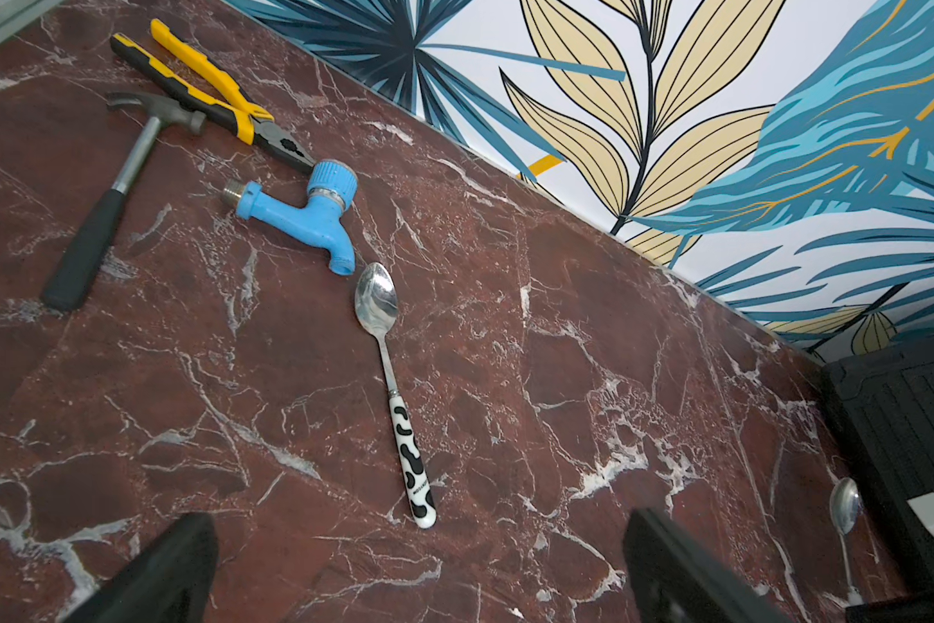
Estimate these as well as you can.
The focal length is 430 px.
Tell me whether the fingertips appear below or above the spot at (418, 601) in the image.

above

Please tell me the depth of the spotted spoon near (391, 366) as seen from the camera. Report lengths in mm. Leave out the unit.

331

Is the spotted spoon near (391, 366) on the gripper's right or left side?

left

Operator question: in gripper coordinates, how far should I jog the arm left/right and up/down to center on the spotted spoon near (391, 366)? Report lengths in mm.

left 22 / down 116

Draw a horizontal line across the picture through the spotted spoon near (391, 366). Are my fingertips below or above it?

below

